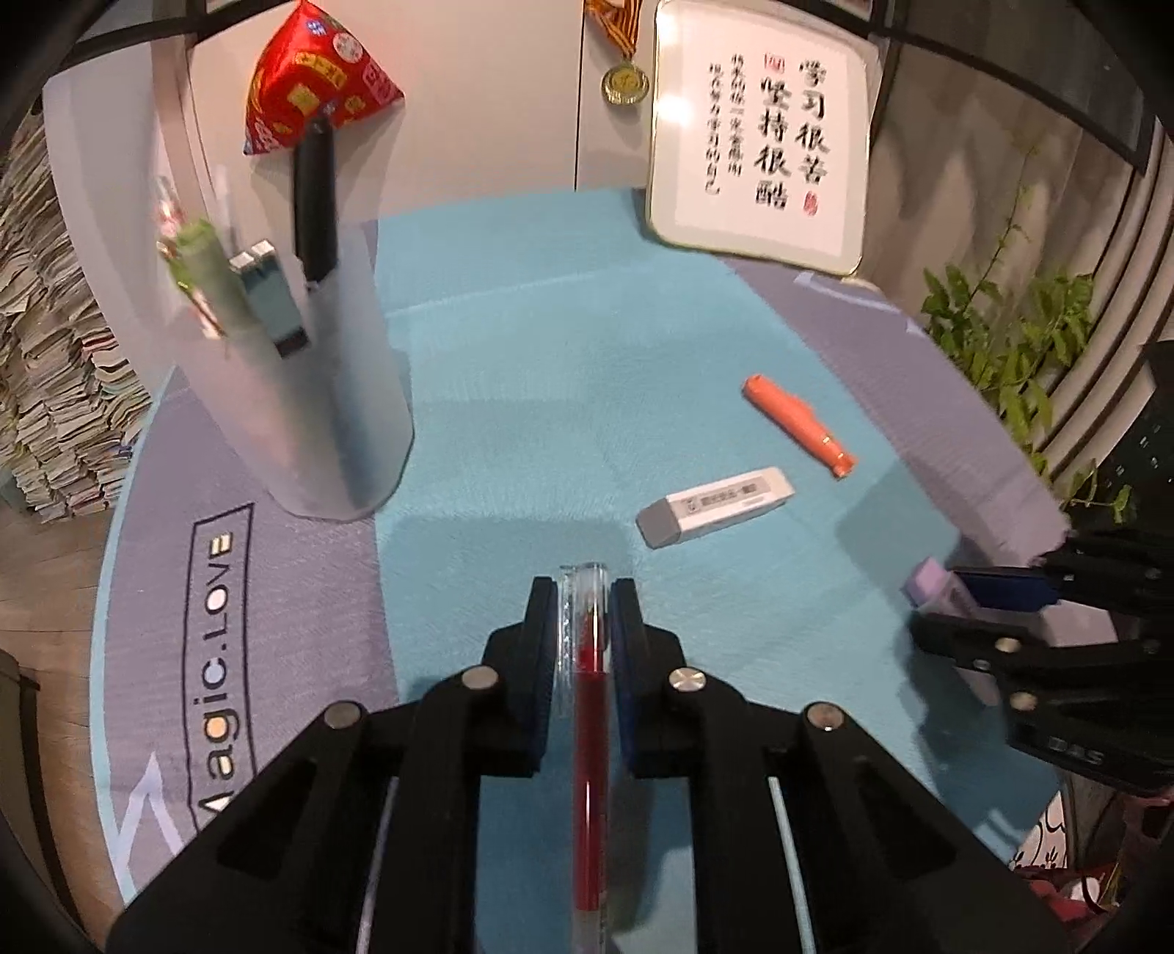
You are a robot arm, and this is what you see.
Question: Which way, left or right in the camera's view, would the black marker at (314, 199) move if kicked on the side turned toward the white eraser at (716, 507)?
[1] right
[2] left
Answer: 2

Question: If the true camera distance of the black marker at (314, 199) were mistakenly recorded as the distance of the frosted pen cup at (323, 397), would the recorded value for the frosted pen cup at (323, 397) be too high or too low?
[1] too low
[2] too high
Answer: 1

Question: After turning the printed photo 180 degrees, which side of the frosted pen cup at (323, 397) is the white eraser at (716, 507) on, left or right?
[1] left
[2] right
Answer: 1

Question: If I tell someone to run a cable straight from the camera to one object, which needs less cable, the white eraser at (716, 507) or the black marker at (314, 199)?
[1] the white eraser
[2] the black marker
Answer: 2

Question: After a left-right mirror of this image, would the black marker at (314, 199) sit in the right or left half?
[1] left
[2] right
Answer: 2

